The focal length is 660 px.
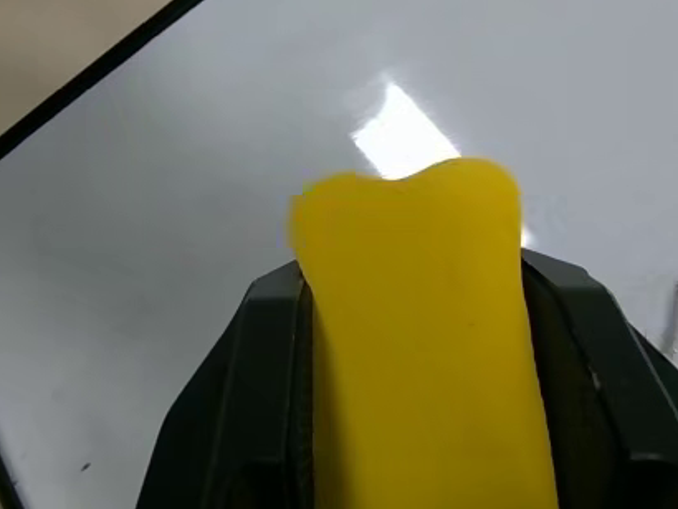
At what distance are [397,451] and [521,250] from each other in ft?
0.104

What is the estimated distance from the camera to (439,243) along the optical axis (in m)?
0.090

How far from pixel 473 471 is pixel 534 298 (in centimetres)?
2.4

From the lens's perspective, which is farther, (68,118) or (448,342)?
(68,118)

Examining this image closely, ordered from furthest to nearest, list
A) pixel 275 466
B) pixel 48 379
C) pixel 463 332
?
pixel 48 379 → pixel 463 332 → pixel 275 466

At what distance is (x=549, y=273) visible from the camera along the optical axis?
0.280 ft

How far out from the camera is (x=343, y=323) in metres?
0.086

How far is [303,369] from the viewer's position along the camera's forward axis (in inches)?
2.91

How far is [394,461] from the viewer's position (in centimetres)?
7.8

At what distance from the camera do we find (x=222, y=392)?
71 mm

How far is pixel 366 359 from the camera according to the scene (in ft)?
0.275

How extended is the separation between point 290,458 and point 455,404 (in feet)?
0.085

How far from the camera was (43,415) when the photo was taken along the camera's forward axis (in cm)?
12.1

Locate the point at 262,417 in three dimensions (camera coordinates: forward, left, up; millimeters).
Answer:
(65, 8, -16)

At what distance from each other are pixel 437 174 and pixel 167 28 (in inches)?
3.06

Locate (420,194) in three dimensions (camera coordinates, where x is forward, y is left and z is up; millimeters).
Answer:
(93, -12, 9)

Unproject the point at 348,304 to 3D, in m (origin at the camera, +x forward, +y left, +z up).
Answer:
(0.087, -0.001, -0.007)

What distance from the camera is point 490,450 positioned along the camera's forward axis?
0.254 feet

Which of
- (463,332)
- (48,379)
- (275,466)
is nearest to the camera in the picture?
(275,466)

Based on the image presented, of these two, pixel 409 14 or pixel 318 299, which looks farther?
pixel 409 14

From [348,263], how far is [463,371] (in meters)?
0.021

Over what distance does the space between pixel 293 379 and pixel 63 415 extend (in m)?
0.069
